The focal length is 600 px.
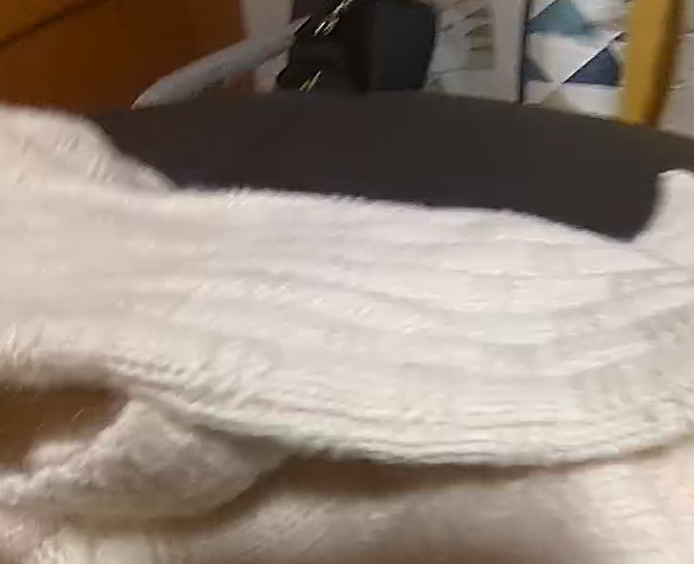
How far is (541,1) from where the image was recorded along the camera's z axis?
2.429 feet

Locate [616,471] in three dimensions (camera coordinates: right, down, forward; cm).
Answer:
(5.4, 3.7, 10.6)

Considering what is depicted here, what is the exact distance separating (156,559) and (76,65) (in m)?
1.287

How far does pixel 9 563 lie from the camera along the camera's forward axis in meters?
0.118

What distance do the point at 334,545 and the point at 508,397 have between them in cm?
4.6

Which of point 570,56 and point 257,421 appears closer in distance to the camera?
point 257,421

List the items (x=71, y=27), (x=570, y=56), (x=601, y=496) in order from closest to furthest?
(x=601, y=496), (x=570, y=56), (x=71, y=27)

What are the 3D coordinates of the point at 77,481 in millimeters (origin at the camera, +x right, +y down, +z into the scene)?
(-59, 37, 114)

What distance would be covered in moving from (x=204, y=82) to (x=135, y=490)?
0.911 m

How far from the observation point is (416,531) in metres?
0.107

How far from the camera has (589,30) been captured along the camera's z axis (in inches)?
28.49

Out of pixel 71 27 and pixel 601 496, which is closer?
pixel 601 496

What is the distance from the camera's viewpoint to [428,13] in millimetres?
806

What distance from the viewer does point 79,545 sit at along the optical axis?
0.400ft

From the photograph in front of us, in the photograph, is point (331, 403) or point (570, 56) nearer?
point (331, 403)

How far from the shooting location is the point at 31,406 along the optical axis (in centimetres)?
12.9

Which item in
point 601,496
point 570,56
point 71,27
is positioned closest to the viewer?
point 601,496

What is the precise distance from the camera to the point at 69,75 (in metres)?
1.135

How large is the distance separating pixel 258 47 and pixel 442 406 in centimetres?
101.0

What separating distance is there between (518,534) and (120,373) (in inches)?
3.39

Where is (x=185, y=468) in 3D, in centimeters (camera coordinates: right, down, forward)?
(-3.4, 3.5, 11.5)

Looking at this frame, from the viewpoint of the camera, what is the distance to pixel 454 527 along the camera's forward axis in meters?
0.105

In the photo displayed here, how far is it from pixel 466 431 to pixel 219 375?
0.049m
